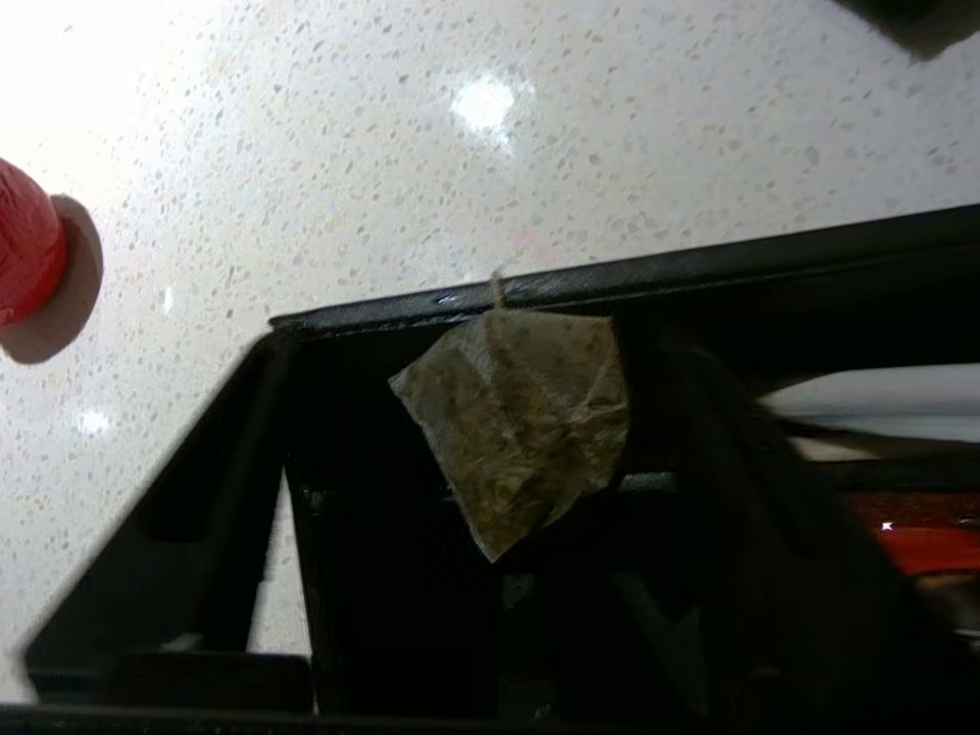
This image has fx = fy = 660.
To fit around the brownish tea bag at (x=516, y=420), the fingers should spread 39 mm.
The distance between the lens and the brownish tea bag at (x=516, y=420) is 112 mm.
